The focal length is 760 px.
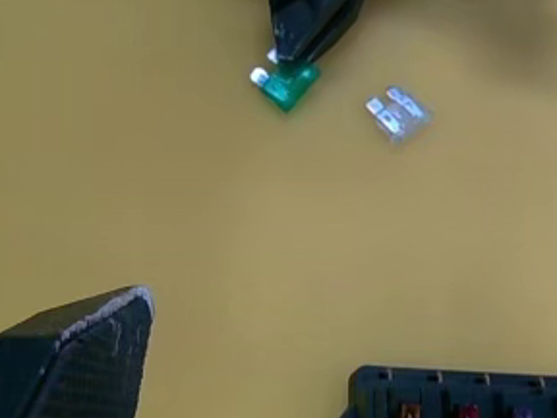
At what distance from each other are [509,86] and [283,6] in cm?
8.4

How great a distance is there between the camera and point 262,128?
0.797 feet

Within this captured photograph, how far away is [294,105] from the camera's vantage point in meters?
0.25

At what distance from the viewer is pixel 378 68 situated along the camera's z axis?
260 mm

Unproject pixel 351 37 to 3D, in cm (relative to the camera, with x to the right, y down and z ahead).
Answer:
(2.5, -5.8, 26.4)

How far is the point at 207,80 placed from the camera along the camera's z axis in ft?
0.81

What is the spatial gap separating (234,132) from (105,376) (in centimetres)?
16.0

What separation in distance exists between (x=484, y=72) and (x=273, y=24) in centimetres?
7.6

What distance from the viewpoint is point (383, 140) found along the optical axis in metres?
0.25

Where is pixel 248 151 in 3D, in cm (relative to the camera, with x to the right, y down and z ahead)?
(-0.9, -1.7, 23.9)

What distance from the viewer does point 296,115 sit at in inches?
9.73

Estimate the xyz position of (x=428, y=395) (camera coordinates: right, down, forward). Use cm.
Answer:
(3.8, 4.8, 19.1)

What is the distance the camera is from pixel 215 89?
246mm

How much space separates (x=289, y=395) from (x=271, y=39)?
0.386 ft

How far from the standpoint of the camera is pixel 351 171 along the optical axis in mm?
241

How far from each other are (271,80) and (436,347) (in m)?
0.10

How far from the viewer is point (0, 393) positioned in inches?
2.74
